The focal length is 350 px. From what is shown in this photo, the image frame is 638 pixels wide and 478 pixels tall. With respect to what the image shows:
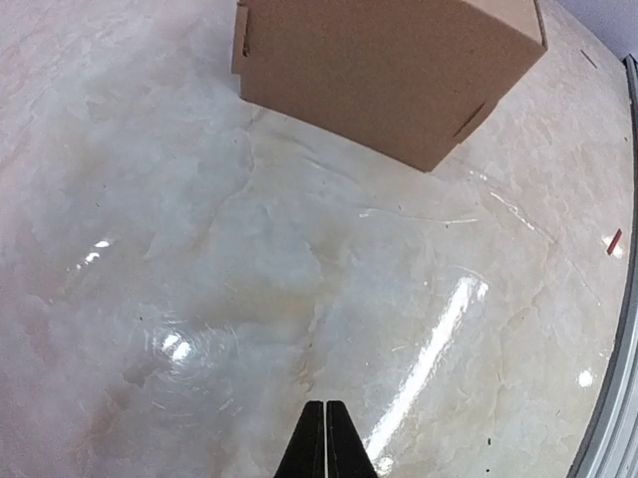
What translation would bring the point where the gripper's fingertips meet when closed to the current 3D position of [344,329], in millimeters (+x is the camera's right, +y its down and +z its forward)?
(9, -12, 56)

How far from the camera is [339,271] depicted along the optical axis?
158mm

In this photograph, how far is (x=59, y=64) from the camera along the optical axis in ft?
0.535

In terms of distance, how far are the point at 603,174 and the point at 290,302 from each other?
280 mm

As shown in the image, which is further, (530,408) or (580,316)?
(580,316)

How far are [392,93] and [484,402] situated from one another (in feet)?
0.505

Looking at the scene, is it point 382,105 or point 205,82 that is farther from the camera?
point 205,82

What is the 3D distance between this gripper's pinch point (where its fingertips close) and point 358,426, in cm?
5.5

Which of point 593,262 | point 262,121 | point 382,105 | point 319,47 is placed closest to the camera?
point 319,47

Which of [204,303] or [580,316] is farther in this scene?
[580,316]

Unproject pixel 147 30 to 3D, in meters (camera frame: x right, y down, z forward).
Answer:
(-0.113, -0.137, 0.182)

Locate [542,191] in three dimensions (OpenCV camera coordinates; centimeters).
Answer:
(14.9, -3.2, 20.3)

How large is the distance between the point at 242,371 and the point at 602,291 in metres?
0.237

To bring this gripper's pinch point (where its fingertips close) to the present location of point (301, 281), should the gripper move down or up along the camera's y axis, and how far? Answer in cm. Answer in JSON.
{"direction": "up", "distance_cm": 3.3}

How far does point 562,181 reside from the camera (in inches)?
8.31

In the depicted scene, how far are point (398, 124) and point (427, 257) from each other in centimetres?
6.6

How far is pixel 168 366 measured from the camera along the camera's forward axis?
13.1 cm

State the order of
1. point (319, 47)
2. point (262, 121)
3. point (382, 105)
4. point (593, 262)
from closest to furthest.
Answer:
point (319, 47) → point (382, 105) → point (262, 121) → point (593, 262)

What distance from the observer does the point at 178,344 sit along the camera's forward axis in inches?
5.29

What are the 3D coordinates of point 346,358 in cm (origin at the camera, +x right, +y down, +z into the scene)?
(1.1, 5.1, 14.6)

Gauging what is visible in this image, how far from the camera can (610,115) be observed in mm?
270

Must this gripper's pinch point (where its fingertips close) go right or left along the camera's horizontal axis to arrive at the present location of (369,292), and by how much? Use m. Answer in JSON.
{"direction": "right", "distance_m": 0.021}

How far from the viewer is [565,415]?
0.156m

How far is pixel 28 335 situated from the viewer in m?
0.119

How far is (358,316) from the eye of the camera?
153mm

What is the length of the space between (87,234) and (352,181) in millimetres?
132

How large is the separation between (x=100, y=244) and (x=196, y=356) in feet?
0.222
